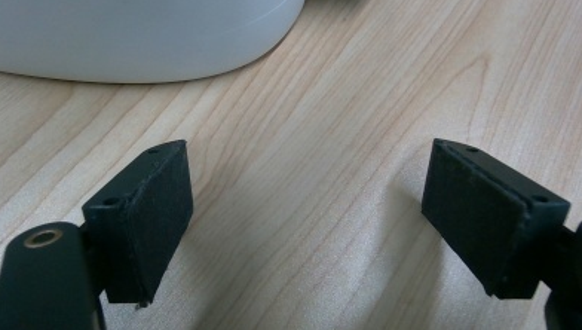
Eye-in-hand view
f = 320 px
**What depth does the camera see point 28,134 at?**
11.4 centimetres

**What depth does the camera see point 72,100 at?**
12.1 centimetres

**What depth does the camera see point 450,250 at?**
10.0 centimetres

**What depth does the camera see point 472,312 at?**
9.2 centimetres

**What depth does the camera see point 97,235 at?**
6.2 centimetres

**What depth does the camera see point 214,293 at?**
9.3 centimetres

